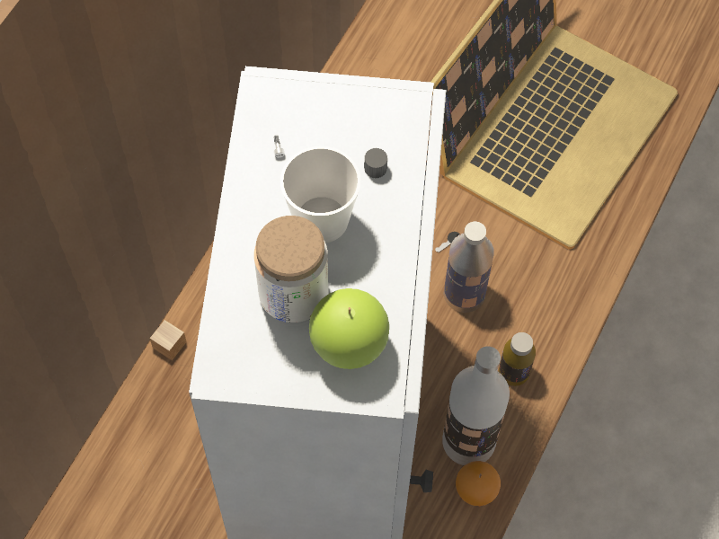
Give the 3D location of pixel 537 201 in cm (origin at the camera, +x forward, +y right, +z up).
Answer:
(217.1, 27.2, 10.4)

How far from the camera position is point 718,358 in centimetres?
296.8

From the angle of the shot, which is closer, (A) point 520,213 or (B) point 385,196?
(B) point 385,196

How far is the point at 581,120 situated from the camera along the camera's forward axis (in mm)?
2236

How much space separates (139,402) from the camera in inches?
79.96

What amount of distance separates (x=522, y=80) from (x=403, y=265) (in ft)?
2.89

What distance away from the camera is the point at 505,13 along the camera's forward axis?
2124 millimetres

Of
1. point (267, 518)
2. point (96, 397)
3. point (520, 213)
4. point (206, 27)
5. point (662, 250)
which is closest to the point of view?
point (267, 518)

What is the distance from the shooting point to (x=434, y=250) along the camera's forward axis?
2145 mm

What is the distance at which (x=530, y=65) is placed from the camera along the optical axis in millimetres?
2284

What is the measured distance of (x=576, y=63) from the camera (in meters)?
2.29

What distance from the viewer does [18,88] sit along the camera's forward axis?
6.344ft

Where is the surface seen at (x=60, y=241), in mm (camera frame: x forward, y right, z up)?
(2283, -481, 46)

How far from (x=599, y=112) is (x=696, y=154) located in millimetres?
1020

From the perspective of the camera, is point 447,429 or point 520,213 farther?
point 520,213

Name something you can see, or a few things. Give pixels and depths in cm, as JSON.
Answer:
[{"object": "cup", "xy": [322, 188], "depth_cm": 149.1}, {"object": "laptop", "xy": [542, 119], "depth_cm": 223.8}]

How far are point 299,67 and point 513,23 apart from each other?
0.96 metres

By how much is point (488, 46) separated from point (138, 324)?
3.386 ft
